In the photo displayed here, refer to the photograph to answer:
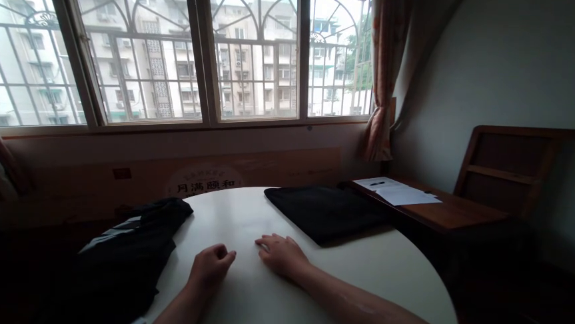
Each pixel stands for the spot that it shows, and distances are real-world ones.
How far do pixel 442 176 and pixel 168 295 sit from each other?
5.938 ft

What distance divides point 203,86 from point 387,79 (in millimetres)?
1388

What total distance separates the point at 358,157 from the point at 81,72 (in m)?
2.20

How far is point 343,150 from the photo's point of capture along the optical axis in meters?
2.12

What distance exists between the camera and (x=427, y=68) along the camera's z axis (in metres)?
1.60

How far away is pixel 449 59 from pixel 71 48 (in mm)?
2295

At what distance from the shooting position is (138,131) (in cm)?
136.6

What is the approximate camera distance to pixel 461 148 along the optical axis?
5.006ft

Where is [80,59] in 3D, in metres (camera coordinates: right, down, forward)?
(-1.193, -0.787, 1.015)

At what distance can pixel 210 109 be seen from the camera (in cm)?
144.1

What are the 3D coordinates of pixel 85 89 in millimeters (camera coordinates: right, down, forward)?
(-1212, -579, 1082)

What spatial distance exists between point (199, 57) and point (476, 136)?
6.107ft

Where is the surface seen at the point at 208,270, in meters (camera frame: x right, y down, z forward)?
(-0.149, 0.266, 0.401)

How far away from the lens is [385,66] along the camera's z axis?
165.9cm

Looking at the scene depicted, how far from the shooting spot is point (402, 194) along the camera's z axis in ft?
4.83

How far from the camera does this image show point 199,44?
1238 mm

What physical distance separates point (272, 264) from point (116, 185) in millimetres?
1466

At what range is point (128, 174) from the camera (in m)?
1.35
